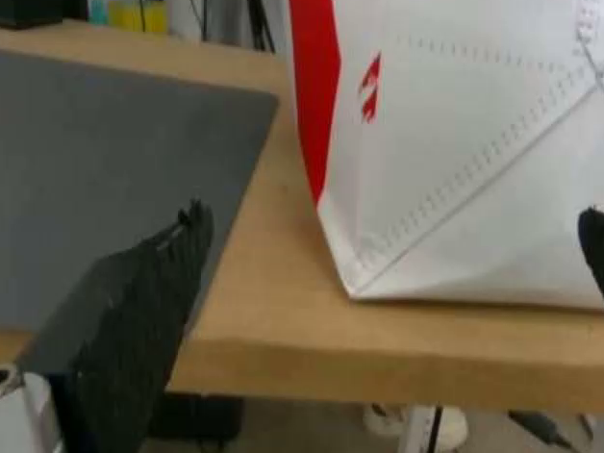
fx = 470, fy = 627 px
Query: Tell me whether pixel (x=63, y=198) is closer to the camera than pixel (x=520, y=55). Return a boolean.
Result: false
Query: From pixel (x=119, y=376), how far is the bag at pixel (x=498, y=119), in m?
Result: 0.171 m
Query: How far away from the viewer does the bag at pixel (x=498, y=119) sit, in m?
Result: 0.198 m
